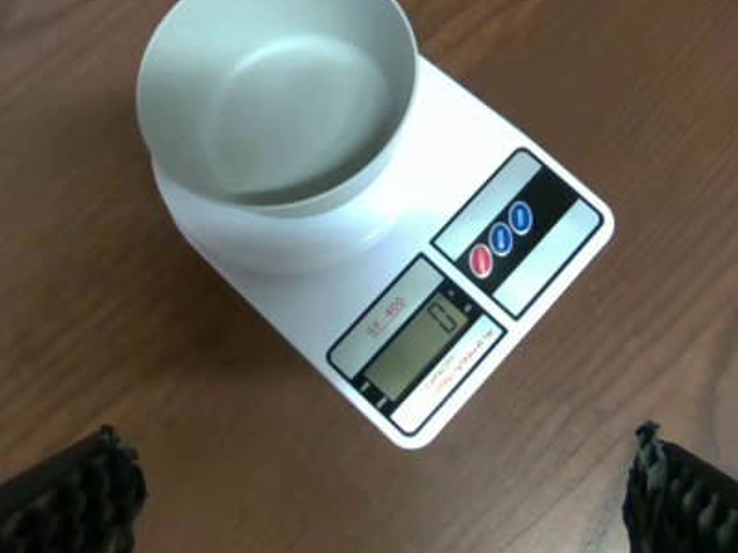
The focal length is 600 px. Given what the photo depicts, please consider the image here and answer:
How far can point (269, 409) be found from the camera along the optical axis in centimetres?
30.0

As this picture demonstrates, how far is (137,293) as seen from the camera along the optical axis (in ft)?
1.057

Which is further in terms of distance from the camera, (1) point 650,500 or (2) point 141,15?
(2) point 141,15

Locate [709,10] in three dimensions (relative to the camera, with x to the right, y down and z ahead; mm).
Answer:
(189, -148, 321)

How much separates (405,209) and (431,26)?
0.122 m

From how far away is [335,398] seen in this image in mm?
297

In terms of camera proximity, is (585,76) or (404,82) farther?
(585,76)

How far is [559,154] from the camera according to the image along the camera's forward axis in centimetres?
31.2

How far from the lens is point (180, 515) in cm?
29.3

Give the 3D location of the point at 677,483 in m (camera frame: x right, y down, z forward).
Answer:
(0.044, 0.030, 0.085)

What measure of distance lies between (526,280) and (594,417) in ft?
0.235

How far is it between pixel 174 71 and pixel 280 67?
0.169 feet

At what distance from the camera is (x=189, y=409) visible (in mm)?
304

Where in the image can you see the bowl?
[276,86]

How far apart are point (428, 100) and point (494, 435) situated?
16.8cm

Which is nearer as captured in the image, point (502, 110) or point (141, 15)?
point (502, 110)

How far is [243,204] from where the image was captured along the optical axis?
0.878 feet

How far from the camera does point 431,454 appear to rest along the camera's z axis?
0.936 ft
